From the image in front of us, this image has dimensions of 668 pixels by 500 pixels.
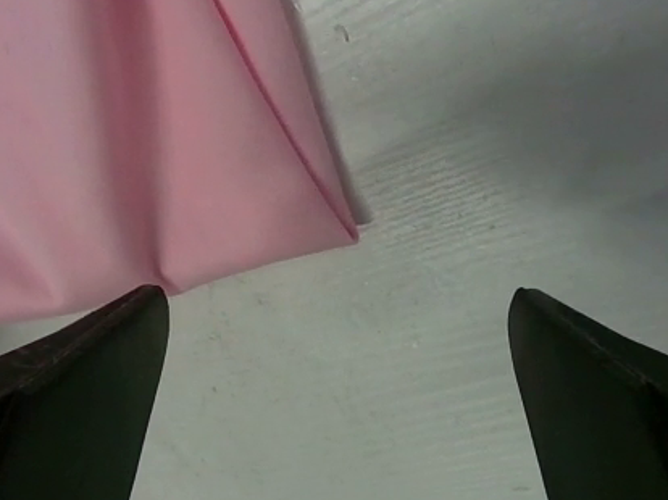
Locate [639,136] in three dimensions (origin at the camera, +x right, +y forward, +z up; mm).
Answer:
(77, 157, 29)

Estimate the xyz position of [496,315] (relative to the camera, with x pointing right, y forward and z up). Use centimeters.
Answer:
(5.0, 19.7, -2.0)

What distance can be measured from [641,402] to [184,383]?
211 mm

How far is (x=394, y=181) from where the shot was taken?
187 millimetres

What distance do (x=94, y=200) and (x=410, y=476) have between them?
0.154m

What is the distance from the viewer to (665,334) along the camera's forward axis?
180 mm

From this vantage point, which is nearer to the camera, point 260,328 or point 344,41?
point 344,41

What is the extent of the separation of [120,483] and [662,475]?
93mm

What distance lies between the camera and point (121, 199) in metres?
0.221

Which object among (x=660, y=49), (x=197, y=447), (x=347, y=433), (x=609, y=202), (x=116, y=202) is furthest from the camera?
(x=197, y=447)

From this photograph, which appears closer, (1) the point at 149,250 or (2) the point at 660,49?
(2) the point at 660,49

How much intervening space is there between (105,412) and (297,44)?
0.112 metres

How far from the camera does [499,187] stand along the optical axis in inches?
6.95

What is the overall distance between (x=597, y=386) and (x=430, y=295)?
0.348 feet

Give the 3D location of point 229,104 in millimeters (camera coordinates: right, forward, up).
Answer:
(-32, 193, 45)

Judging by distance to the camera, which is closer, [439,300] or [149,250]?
[439,300]

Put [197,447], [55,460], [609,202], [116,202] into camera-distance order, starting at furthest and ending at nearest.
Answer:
[197,447]
[116,202]
[609,202]
[55,460]

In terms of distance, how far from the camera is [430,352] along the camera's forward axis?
8.36 inches

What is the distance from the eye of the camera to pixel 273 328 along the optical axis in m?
0.232

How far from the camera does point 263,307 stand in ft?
0.751

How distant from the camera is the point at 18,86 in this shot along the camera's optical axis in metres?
0.214

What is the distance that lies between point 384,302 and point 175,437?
132 mm

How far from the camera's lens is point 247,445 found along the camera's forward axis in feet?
0.882
